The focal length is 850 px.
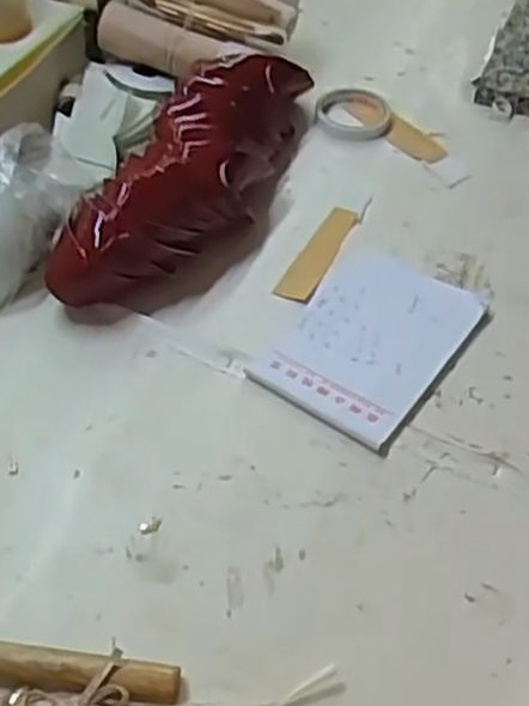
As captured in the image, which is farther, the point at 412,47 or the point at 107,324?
the point at 412,47

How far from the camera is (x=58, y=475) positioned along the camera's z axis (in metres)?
0.713

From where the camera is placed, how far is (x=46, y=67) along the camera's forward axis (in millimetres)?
1068

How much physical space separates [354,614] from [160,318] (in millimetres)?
348

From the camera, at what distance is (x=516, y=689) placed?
598 mm

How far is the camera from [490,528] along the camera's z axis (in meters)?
0.684

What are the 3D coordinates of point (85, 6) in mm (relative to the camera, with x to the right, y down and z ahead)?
(-228, -440, 1129)

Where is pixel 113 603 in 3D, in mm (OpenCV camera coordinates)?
(-114, 189, 630)

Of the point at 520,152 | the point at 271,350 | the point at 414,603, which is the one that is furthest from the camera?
the point at 520,152

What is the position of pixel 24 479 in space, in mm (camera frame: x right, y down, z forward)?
(-201, 106, 710)

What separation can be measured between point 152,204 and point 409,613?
0.445m

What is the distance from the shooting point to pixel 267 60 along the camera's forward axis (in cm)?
100.8

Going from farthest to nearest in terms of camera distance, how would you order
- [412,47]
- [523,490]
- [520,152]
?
1. [412,47]
2. [520,152]
3. [523,490]

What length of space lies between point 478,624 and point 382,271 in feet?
1.269

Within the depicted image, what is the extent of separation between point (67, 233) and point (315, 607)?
40.5 centimetres

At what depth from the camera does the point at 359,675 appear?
59.9 centimetres

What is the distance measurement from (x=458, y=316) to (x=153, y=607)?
420 millimetres

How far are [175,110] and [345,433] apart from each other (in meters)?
0.418

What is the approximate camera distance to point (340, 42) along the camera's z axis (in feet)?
3.939

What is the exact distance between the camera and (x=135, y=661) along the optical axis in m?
0.585

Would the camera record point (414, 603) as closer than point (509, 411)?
Yes

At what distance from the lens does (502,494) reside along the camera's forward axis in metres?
0.709

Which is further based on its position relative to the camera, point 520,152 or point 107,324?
point 520,152
